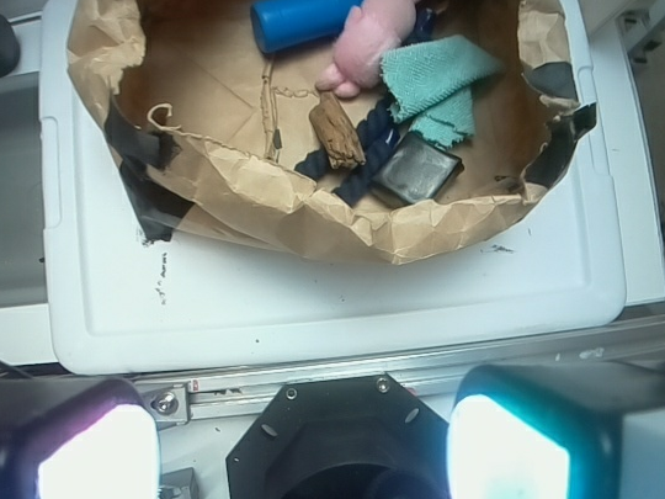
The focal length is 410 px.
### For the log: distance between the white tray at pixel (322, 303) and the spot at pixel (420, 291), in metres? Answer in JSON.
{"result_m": 0.067}

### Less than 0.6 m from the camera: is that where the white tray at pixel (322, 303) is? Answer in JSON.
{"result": true}

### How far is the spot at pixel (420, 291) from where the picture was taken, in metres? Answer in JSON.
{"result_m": 0.279}

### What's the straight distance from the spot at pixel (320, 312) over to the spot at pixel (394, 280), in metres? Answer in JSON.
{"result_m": 0.054}

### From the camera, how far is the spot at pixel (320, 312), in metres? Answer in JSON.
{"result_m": 0.274}

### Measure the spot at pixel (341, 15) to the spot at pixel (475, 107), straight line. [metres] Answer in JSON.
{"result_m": 0.110}

